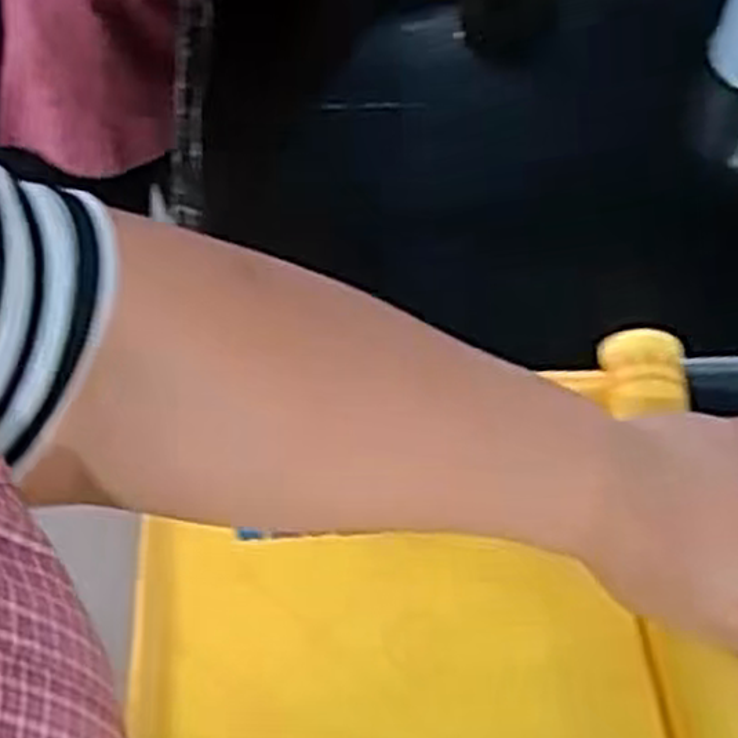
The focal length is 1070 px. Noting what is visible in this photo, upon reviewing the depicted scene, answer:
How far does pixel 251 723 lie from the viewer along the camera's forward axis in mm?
459

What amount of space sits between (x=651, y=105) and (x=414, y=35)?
0.153 m

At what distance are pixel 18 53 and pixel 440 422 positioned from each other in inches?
26.91

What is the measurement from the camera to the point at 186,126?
2.126 ft

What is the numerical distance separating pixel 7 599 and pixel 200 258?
0.502ft

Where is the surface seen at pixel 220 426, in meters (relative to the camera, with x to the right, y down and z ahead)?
(-0.052, 0.020, 0.369)

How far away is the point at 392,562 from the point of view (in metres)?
0.482

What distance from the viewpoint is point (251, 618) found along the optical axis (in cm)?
47.5

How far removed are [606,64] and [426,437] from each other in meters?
0.353

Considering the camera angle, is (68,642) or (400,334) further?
(400,334)

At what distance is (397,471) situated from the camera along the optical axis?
0.392 m

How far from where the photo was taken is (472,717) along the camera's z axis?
1.491 feet

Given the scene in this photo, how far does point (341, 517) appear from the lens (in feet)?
1.317

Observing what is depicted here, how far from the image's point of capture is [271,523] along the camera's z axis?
0.401 metres

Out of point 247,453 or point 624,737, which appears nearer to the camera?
point 247,453

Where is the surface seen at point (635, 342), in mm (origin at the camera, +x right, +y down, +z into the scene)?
(124, -13, 517)

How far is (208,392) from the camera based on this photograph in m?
0.366

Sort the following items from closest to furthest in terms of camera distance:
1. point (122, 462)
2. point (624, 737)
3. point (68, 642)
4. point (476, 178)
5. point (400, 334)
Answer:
point (68, 642) → point (122, 462) → point (400, 334) → point (624, 737) → point (476, 178)

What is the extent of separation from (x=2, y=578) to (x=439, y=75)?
49.9cm

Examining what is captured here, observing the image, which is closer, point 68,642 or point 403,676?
point 68,642

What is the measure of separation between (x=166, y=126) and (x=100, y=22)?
110 millimetres

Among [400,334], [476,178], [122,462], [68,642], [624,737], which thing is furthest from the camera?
[476,178]

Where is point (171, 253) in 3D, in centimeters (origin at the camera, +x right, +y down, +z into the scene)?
(-6.9, -4.0, 36.5)
